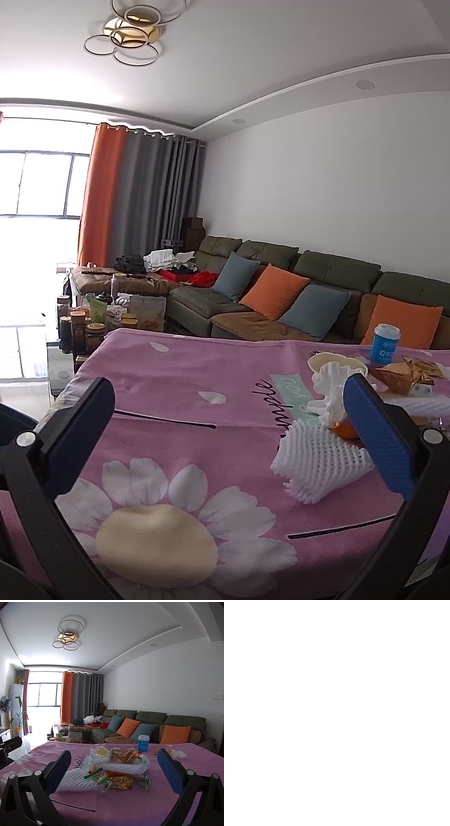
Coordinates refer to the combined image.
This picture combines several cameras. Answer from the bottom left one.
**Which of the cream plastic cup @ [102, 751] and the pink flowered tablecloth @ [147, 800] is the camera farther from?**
the cream plastic cup

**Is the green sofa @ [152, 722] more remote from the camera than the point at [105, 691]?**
nope

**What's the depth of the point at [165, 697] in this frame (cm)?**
approximately 186.2 cm

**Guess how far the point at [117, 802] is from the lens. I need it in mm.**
approximately 173 mm

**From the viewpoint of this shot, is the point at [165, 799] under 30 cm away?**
yep

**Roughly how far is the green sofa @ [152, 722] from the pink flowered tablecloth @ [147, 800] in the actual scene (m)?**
approximately 1.766 m

